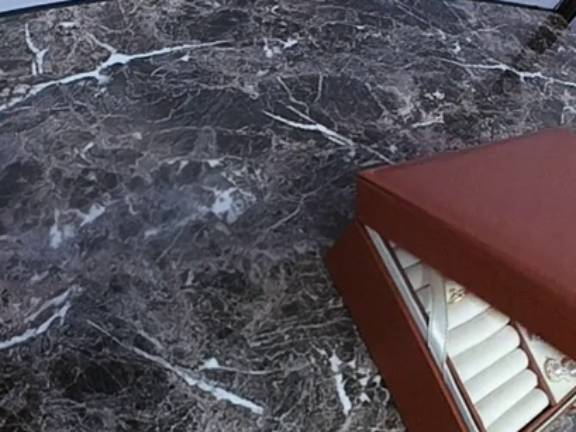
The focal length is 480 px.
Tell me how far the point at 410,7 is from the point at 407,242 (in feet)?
1.349

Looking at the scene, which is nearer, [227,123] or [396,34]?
[227,123]

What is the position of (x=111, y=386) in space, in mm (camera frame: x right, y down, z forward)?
(-101, 97, 252)

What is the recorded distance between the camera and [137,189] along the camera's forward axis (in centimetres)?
31.9

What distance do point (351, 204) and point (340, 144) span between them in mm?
58

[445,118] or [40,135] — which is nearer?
[40,135]

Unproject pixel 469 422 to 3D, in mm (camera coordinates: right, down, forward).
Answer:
(101, 114, 238)

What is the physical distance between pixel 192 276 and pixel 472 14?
0.529 m

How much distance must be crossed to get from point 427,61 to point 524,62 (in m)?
0.183

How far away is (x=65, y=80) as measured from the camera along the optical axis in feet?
1.141

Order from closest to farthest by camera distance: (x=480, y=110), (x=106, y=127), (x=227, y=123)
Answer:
1. (x=106, y=127)
2. (x=227, y=123)
3. (x=480, y=110)

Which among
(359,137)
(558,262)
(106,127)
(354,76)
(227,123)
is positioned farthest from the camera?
(354,76)

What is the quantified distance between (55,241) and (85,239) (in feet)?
0.065

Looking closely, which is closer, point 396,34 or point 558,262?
point 558,262

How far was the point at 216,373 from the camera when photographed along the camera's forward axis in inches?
10.78

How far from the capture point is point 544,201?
9.12 inches

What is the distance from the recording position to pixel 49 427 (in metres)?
0.229

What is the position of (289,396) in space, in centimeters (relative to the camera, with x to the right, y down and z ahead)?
(0.1, 10.9, 27.9)

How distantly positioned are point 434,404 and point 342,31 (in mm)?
371

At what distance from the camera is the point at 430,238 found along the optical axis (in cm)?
22.8

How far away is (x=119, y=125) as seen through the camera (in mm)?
340

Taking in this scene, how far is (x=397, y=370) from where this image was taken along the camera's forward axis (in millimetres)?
281

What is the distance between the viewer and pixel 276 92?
0.401 m
